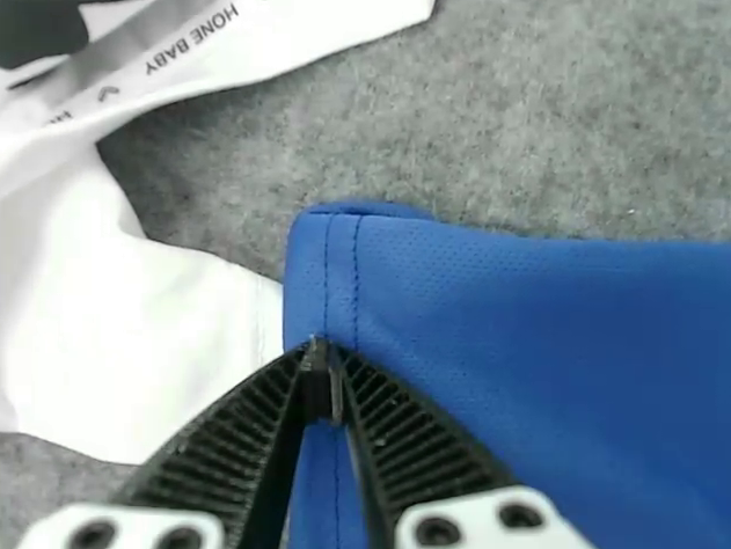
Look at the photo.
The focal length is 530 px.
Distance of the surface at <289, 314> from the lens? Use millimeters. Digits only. 126
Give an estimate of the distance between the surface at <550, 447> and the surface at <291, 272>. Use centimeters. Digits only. 7.3
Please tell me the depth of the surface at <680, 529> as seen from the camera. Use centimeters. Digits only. 12.4
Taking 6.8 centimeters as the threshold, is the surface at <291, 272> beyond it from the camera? Yes
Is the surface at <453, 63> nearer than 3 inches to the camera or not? No
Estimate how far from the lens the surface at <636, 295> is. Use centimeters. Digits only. 12.1
